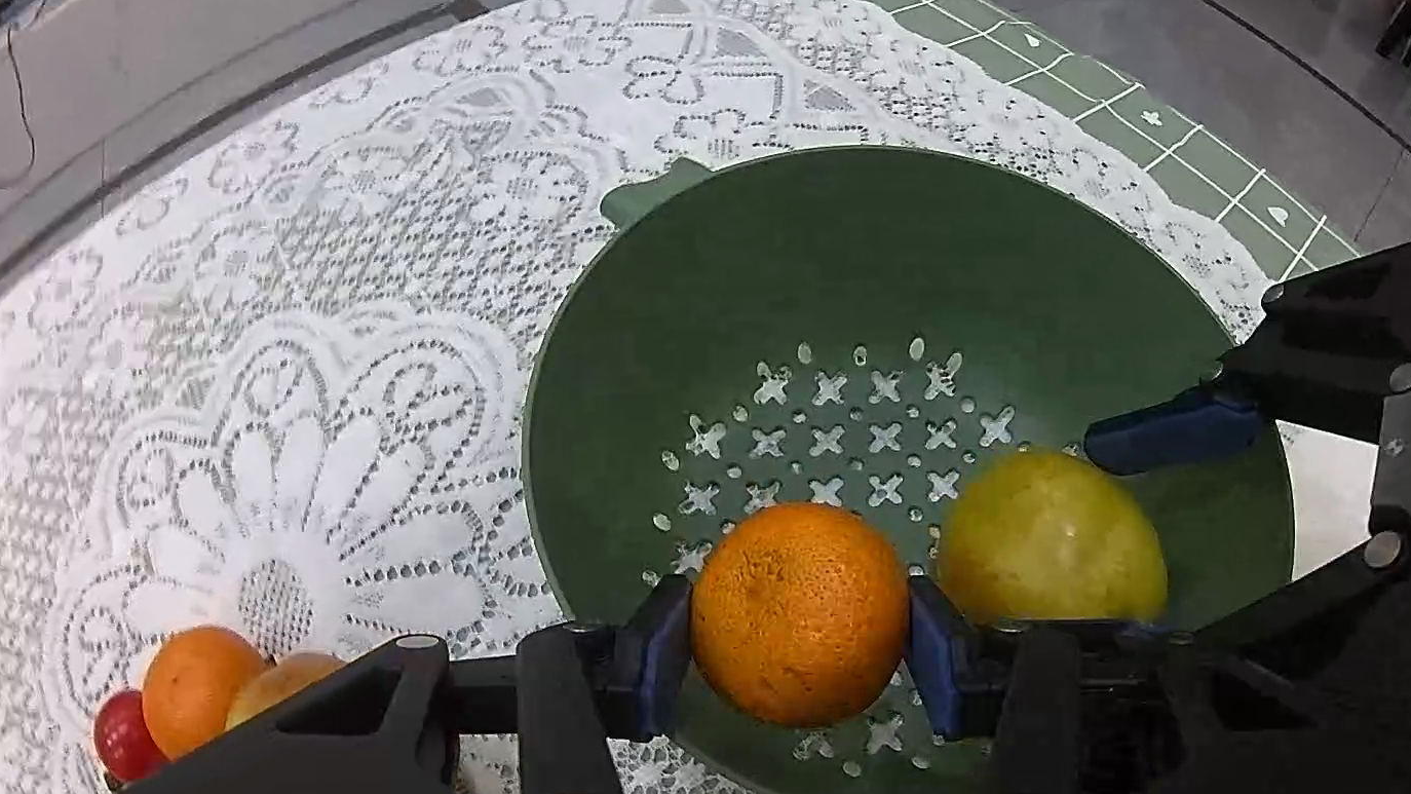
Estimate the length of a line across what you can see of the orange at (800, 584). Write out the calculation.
Physical size ≈ 4.2 cm
Edge pixels: (794, 726), (804, 503)
Apparent size = √((804 − 794)² + (726 − 503)²) = 223 px
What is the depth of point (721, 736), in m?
0.149
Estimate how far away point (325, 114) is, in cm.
35.3
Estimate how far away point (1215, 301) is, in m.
0.337
